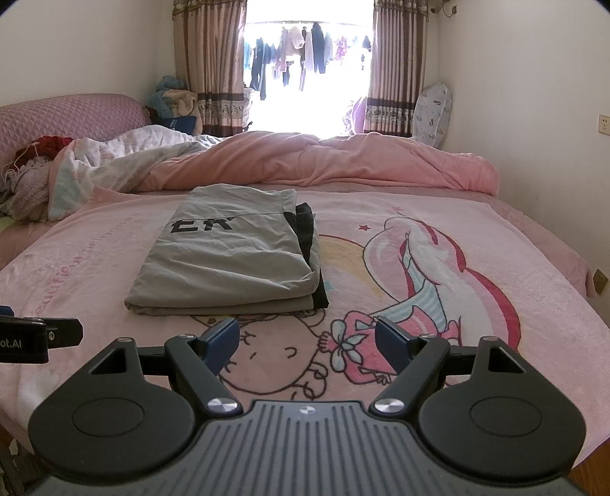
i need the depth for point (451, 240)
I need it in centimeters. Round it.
56 centimeters
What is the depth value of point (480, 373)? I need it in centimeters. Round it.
6 centimeters
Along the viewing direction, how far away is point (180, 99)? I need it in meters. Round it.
2.14 meters
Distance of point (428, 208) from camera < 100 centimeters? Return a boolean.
true
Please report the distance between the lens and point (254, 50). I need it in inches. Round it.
102 inches
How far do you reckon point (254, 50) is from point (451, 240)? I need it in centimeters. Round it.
323 centimeters
